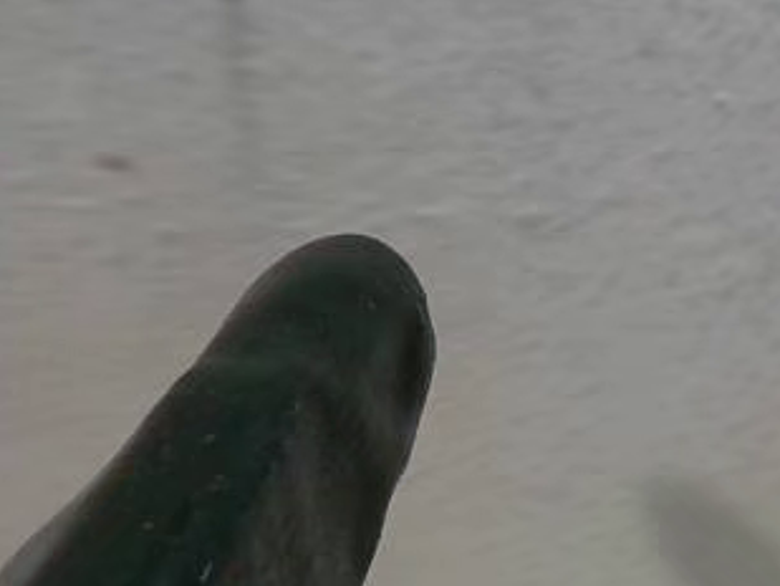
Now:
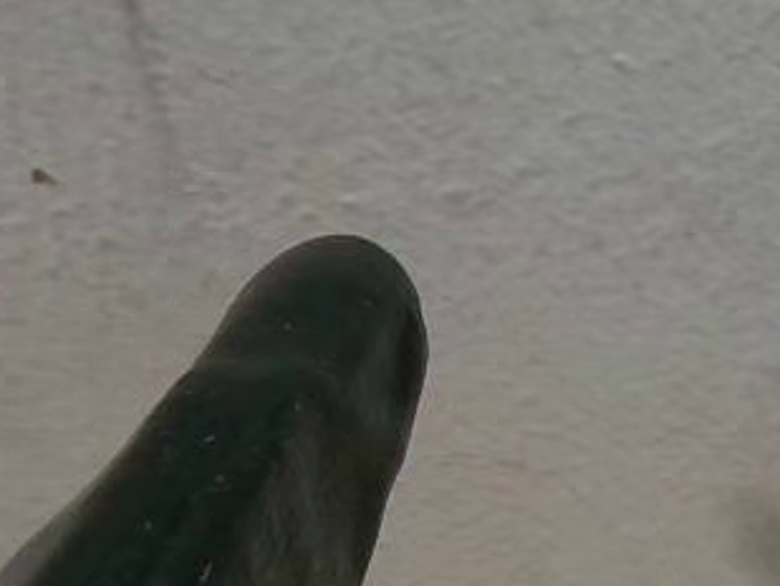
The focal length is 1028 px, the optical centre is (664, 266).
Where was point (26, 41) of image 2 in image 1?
[119, 23]
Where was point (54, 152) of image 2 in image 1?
[131, 138]
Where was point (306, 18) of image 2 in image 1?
[409, 27]
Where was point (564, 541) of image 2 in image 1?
[589, 574]
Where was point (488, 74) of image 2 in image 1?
[585, 101]
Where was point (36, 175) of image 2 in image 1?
[110, 160]
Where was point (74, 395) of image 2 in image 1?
[116, 386]
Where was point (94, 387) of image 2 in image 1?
[138, 380]
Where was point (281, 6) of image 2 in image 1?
[385, 12]
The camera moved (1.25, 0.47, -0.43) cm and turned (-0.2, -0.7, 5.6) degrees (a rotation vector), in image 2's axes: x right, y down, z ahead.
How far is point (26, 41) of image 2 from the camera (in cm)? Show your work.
In image 1: (119, 23)
Lens distortion: small
With the camera's turn undone = (119, 23) rotated by (0.2, 0.7, -5.6) degrees = (113, 74)
Shift in x = 113 − 26 = 87 px
Pixels from centre = 113 − 664 = -551 px
Depth = (focal length × move right − pixels from centre × move ahead) / shift = (1028 × 1.25 − (-551) × (-0.43)) / 87 = (1285 − 236.93) / 87 = 1048.07 / 87 = 12.0 cm
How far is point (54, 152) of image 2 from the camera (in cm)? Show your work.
In image 1: (131, 138)
Lens distortion: small
With the camera's turn undone = (131, 138) rotated by (0.2, 0.7, -5.6) degrees = (137, 187)
Shift in x = 137 − 54 = 83 px
Pixels from centre = 137 − 664 = -527 px
Depth = (focal length × move right − pixels from centre × move ahead) / shift = (1028 × 1.25 − (-527) × (-0.43)) / 83 = (1285 − 226.61) / 83 = 1058.39 / 83 = 12.8 cm
